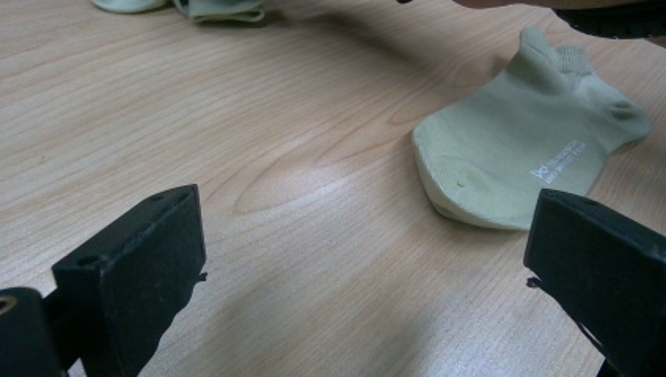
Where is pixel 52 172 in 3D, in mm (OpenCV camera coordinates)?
(-105, -6, 127)

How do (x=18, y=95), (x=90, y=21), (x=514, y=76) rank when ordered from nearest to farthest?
(x=18, y=95)
(x=90, y=21)
(x=514, y=76)

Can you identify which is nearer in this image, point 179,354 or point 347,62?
point 179,354

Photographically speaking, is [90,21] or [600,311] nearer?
[600,311]

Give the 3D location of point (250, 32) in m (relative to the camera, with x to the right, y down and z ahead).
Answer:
(-0.048, -0.092, 0.198)

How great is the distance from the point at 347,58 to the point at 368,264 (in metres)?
0.127

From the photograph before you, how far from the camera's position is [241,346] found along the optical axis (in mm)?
104

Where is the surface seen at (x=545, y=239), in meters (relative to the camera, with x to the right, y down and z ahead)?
(0.050, 0.012, 0.080)

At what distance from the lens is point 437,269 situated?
130 millimetres

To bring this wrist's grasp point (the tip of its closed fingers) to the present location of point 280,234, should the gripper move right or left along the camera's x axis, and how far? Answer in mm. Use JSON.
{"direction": "left", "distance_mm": 29}

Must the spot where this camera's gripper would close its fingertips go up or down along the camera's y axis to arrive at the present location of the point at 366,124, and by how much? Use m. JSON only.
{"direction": "up", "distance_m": 0.039}

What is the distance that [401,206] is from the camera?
0.144 meters

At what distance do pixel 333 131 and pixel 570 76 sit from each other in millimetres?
166

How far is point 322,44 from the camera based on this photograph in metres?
0.203

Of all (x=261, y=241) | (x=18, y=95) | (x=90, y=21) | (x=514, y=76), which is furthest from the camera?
(x=514, y=76)

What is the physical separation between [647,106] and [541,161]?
121 millimetres

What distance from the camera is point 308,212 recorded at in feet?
0.443

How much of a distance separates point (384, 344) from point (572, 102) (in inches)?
7.59

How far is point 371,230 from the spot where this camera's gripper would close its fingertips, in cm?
2.4

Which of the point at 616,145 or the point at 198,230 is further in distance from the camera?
the point at 616,145

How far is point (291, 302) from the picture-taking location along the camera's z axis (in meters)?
0.114

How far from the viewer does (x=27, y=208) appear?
0.117 m

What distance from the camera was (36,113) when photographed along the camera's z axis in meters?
0.141

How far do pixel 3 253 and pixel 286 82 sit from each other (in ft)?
0.431

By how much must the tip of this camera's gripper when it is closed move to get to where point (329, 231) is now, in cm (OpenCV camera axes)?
(-1.1, 0.9, 1.8)

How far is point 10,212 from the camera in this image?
0.116 metres

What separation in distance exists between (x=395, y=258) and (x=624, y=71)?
0.251 meters
